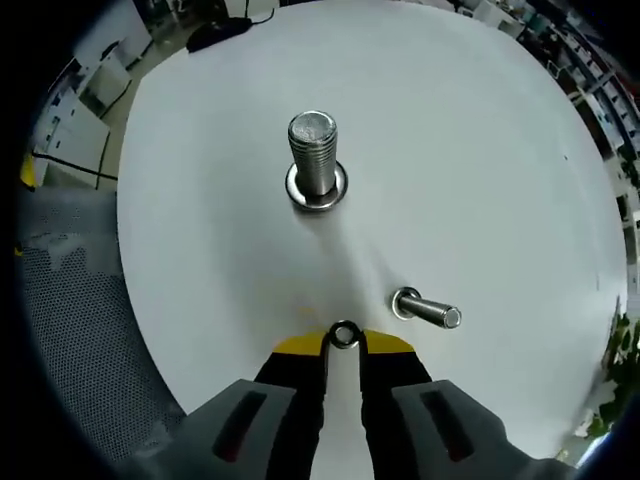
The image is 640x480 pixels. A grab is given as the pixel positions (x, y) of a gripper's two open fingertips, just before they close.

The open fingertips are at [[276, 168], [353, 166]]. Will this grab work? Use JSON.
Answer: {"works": true}

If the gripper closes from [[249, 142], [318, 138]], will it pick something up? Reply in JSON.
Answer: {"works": false, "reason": "finger_hits_object"}

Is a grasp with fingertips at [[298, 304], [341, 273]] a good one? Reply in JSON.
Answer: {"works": false, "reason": "misses"}

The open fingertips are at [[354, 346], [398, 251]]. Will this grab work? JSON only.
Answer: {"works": false, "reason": "misses"}

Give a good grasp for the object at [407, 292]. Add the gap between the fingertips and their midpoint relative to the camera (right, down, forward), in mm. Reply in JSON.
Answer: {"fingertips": [[411, 337], [433, 279]], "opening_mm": 32, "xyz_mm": [45, 35, 97]}

